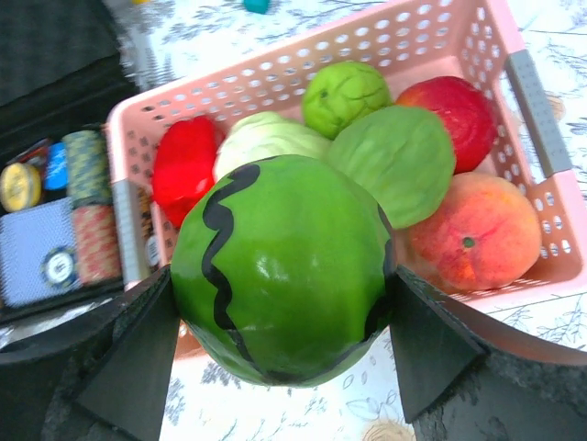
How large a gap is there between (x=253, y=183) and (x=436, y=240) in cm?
17.6

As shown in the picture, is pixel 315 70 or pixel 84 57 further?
pixel 84 57

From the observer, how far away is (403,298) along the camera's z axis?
0.11 m

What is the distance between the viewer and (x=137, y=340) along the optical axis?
8.6 cm

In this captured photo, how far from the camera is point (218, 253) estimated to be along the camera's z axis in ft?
0.34

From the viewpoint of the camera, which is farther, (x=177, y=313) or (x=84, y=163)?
(x=84, y=163)

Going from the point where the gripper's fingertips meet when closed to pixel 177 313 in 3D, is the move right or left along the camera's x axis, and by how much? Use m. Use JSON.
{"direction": "left", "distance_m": 0.032}

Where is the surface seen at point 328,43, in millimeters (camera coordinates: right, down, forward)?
(26, -130, 293)

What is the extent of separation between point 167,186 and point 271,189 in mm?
220

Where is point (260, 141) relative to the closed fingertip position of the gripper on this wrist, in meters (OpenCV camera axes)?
(-0.019, -0.072, 0.113)

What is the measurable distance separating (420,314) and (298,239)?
0.03 metres

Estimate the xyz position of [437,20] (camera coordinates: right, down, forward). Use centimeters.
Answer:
(10.6, -14.6, 29.2)

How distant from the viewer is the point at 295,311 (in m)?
0.10

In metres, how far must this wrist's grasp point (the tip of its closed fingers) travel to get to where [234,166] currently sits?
0.13

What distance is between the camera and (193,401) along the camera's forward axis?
0.166ft

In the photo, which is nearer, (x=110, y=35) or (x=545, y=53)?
(x=545, y=53)

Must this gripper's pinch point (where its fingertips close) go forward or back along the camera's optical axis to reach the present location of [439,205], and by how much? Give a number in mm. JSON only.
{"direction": "forward", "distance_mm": 102}

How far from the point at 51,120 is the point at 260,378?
15.89 inches

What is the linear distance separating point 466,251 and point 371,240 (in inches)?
6.49

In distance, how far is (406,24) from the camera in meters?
0.29

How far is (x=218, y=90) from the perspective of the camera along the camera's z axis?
0.32m

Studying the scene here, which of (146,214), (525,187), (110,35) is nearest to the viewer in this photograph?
(525,187)

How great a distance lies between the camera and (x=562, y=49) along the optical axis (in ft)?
1.05

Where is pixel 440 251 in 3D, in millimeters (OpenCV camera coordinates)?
(95, 20, 258)

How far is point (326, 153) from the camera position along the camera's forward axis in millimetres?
267

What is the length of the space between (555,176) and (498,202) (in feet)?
0.11

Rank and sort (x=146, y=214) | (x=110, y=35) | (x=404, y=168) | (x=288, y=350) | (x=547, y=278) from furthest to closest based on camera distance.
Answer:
1. (x=110, y=35)
2. (x=146, y=214)
3. (x=547, y=278)
4. (x=404, y=168)
5. (x=288, y=350)
